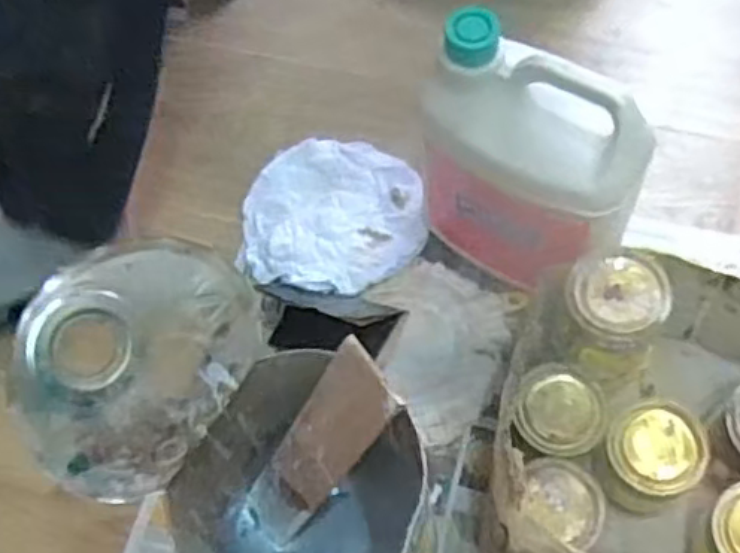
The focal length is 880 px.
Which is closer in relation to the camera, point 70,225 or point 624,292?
point 624,292

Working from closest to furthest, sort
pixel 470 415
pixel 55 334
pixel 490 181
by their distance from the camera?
1. pixel 55 334
2. pixel 490 181
3. pixel 470 415

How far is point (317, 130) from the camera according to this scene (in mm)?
911

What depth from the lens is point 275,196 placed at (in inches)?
34.13

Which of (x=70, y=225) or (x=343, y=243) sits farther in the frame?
(x=343, y=243)

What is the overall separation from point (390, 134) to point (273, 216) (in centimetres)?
14.8

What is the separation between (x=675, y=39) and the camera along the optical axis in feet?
3.172

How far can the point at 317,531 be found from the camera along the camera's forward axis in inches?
28.85

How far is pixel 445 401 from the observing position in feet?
2.484

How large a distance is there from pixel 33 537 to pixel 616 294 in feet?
1.685

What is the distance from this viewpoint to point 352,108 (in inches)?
36.46

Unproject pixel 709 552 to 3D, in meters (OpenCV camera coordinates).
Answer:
(0.251, 0.204, 0.642)

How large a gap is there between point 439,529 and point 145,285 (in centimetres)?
33.9

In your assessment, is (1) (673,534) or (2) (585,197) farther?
(1) (673,534)

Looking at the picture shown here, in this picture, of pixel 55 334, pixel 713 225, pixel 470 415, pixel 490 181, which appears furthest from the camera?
pixel 713 225

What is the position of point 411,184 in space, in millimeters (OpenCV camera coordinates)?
(40, -91, 865)

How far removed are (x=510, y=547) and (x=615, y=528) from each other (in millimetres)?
141

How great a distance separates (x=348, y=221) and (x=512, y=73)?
10.20 inches

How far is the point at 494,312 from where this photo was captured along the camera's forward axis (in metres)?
0.788

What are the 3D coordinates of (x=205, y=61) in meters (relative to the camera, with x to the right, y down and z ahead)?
(-0.184, -0.240, 0.993)

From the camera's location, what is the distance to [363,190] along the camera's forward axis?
86.2 cm

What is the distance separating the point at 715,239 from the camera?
2.670 ft

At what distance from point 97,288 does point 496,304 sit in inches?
15.82
